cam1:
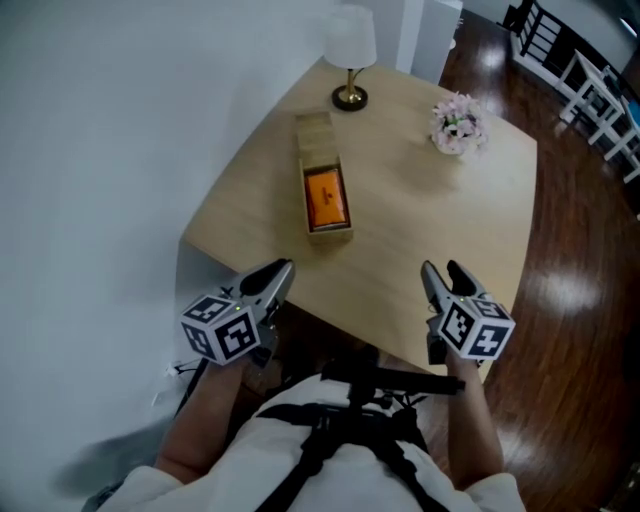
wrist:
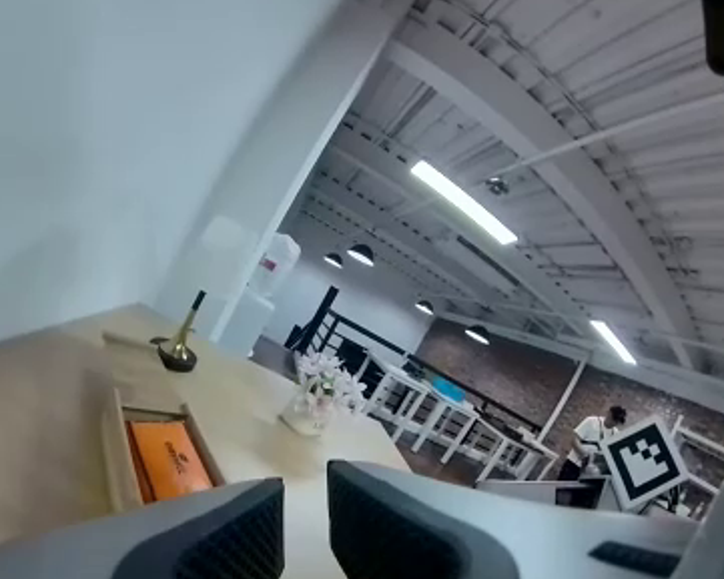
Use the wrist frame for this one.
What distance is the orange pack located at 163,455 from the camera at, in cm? 26
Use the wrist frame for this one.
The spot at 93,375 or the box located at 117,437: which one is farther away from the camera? spot at 93,375
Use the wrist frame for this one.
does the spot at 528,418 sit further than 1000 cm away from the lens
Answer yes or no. no
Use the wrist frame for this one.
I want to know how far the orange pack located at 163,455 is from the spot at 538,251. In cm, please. 432
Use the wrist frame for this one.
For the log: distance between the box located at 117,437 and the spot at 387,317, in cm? 453
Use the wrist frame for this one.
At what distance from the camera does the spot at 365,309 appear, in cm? 469
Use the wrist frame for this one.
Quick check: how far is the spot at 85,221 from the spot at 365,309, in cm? 433
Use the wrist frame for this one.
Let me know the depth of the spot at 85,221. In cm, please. 43
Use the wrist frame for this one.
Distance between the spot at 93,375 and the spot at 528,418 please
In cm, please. 534
